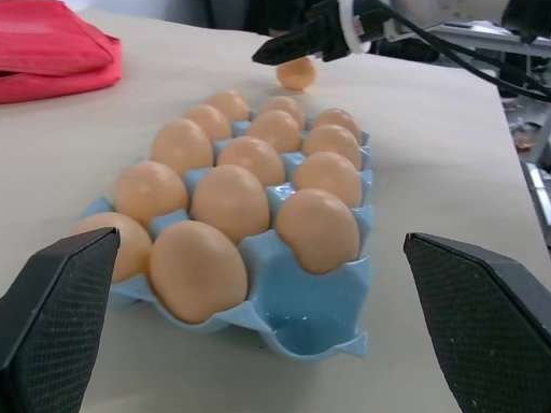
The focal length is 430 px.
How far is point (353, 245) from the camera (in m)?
0.173
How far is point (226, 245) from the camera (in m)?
0.155
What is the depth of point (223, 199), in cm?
18.1
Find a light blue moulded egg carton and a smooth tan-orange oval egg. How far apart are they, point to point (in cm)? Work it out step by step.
Light blue moulded egg carton: at (306, 313), depth ~ 16.7 cm
Smooth tan-orange oval egg: at (229, 199), depth ~ 18.0 cm
Offset across the image ~ 5.5 cm
Depth offset = 18.0 - 16.7 = 1.3 cm
Total distance = sqrt(offset across the image**2 + depth offset**2) = sqrt(5.5**2 + 1.3**2) = 5.7 cm
